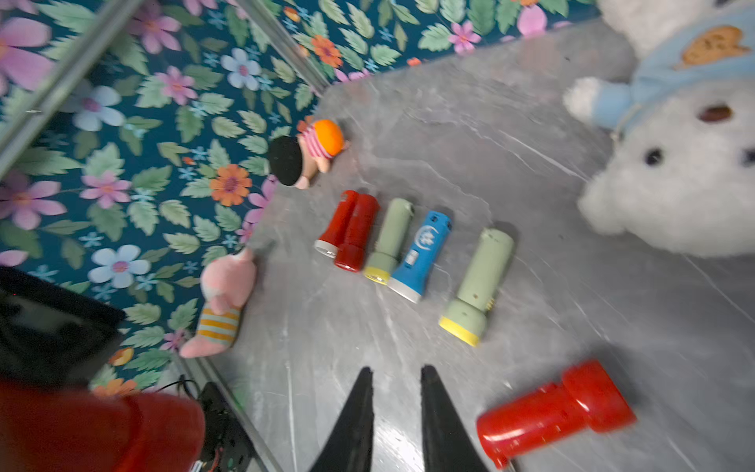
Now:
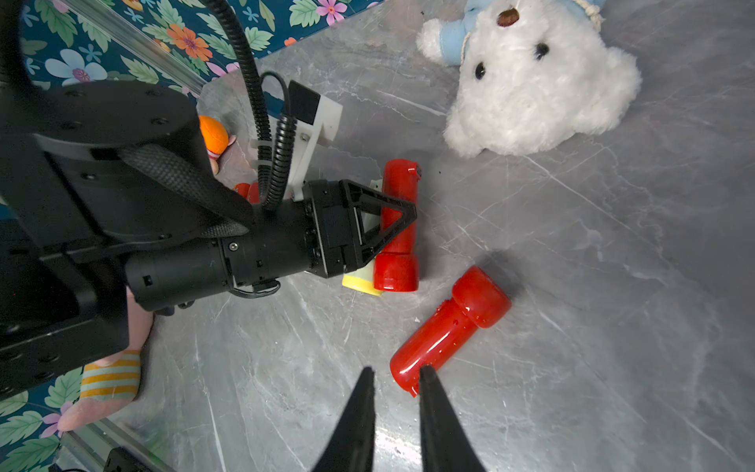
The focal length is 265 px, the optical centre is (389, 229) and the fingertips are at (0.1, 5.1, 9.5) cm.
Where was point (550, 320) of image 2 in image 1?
[682, 454]
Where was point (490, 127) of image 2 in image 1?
[651, 220]
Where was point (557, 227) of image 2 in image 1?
[711, 348]
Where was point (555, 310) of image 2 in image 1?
[692, 445]
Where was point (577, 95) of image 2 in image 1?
out of view
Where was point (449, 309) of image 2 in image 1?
[557, 395]
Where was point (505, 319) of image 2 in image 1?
[623, 430]
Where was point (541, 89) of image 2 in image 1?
[738, 199]
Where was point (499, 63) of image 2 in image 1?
[686, 159]
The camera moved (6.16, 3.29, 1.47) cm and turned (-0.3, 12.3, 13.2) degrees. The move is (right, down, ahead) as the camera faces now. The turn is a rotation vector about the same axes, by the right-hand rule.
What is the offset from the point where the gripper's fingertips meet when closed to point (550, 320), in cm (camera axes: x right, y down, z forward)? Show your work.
In image 1: (682, 454)
Lens distortion: small
Corrected for the turn = (682, 454) rotated by (0.3, -12.3, -13.2) degrees = (610, 357)
Parallax in x = 610 − 550 = 60 px
Pixels from centre = 610 − 389 = 221 px
Depth = (focal length × move right − pixels from centre × move ahead) / parallax = (265 × 6.16 − 221 × 1.47) / 60 = (1632.4 − 324.87) / 60 = 1307.53 / 60 = 21.8 cm
Right of the camera ≈ 13.3 cm
Down from the camera ≈ 7.0 cm
Offset = (right, down, depth) − fingertips = (13.3, 7.0, 21.8) − (0.1, 5.1, 9.5) = (13.2, 1.9, 12.3) cm
Between the fingers? no
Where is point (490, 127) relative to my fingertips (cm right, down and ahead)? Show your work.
In image 1: (651, 220)
Lens distortion: small
Corrected for the turn = (651, 220) rotated by (0.3, -12.3, -13.2) degrees = (550, 176)
Parallax in x = 550 − 490 = 60 px
Pixels from centre = 550 − 389 = 161 px
Depth = (focal length × move right − pixels from centre × move ahead) / parallax = (265 × 6.16 − 161 × 1.47) / 60 = (1632.4 − 236.67) / 60 = 1395.73 / 60 = 23.3 cm
Right of the camera ≈ 8.8 cm
Down from the camera ≈ -8.3 cm
Offset = (right, down, depth) − fingertips = (8.8, -8.3, 23.3) − (0.1, 5.1, 9.5) = (8.7, -13.4, 13.8) cm
Between the fingers? no
